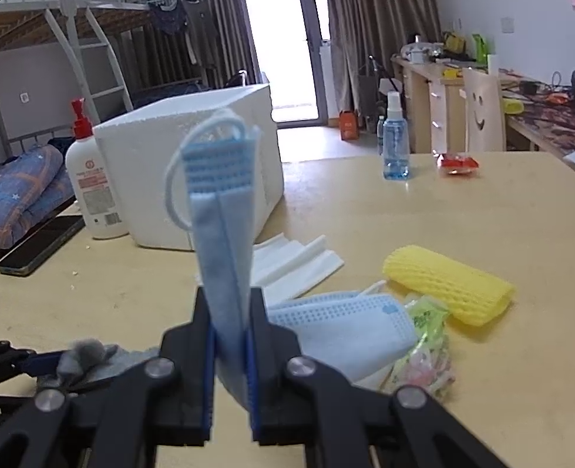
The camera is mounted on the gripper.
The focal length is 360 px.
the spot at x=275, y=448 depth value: 20 cm
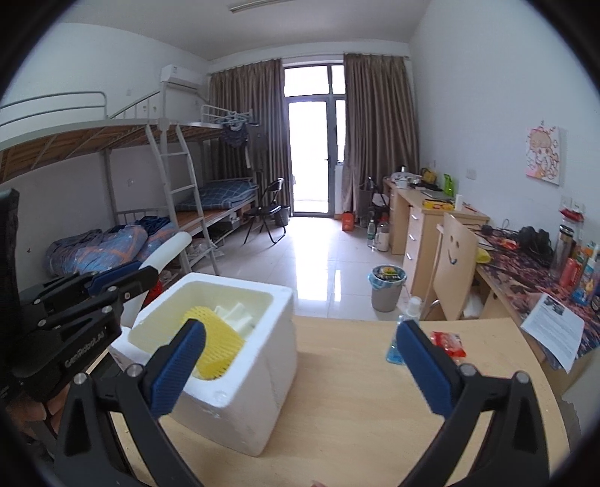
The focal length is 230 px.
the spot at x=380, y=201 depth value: 274 cm
